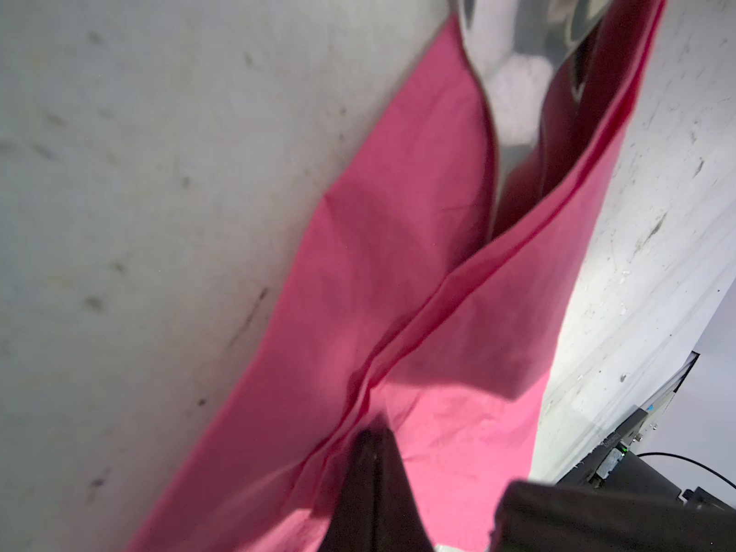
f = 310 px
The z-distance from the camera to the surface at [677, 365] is 42.7 centimeters.
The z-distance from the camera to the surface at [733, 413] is 47.8 centimeters.
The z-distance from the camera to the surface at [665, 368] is 38.0 centimeters.
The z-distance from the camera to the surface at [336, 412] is 7.9 centimeters.
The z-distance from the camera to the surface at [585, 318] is 15.7 centimeters.
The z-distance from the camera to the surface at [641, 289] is 18.9 centimeters.
